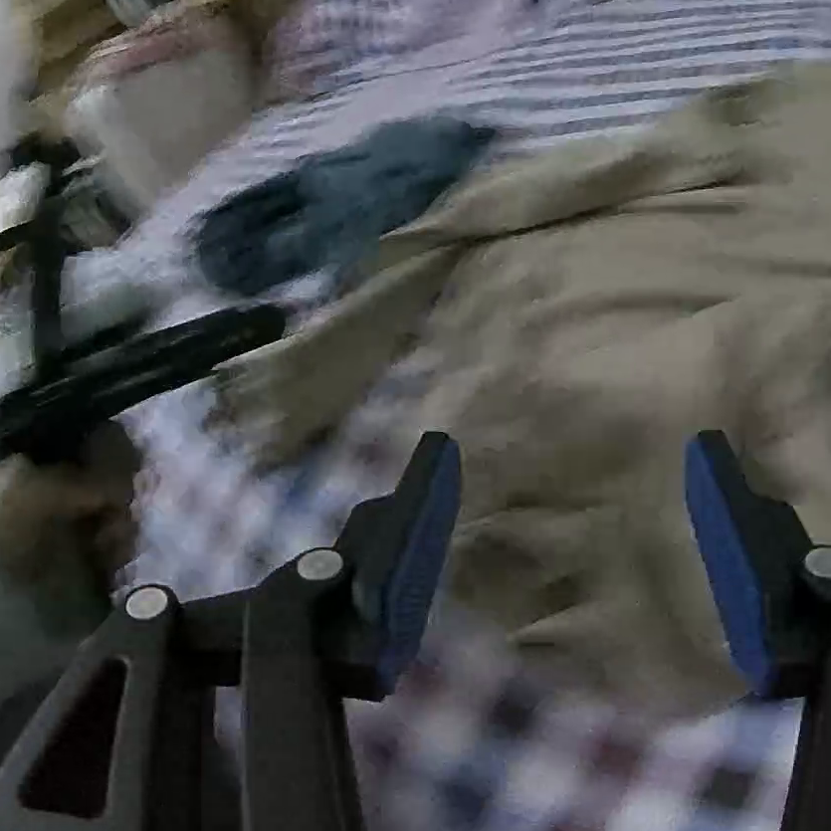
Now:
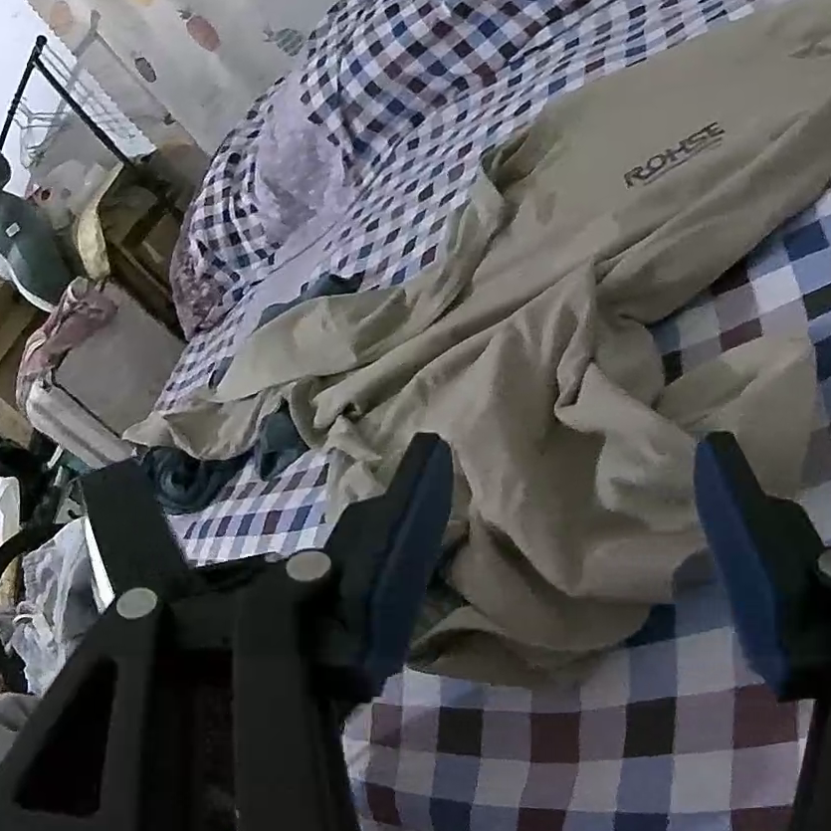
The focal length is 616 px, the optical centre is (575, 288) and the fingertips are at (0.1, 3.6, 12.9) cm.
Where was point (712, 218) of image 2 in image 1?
out of view
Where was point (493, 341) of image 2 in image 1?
[688, 298]
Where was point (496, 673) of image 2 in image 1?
[576, 684]
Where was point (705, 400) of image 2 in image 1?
out of view
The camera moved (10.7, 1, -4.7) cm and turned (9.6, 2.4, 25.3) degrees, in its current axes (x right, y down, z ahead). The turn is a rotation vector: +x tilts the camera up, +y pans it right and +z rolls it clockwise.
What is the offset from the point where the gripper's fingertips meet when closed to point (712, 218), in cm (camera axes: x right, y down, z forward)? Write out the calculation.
Same point in image 1: out of view, so can't triangulate
Depth ≈ 35.0 cm
Right of the camera ≈ 7.9 cm
Down from the camera ≈ -4.1 cm
From the fingertips = (right, down, depth) − fingertips = (7.9, -4.1, 35.0) − (0.1, 3.6, 12.9) = (7.8, -7.7, 22.1) cm
Is that point where the fingertips would close? no
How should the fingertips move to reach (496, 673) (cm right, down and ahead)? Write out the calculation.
Same point in image 1: (576, 684)
Lens distortion: too large to triangulate
Depth ≈ 23.1 cm
Right of the camera ≈ -3.5 cm
Down from the camera ≈ 16.9 cm
From the fingertips = (right, down, depth) − fingertips = (-3.5, 16.9, 23.1) − (0.1, 3.6, 12.9) = (-3.6, 13.3, 10.2) cm
Is that point where the fingertips would close? no
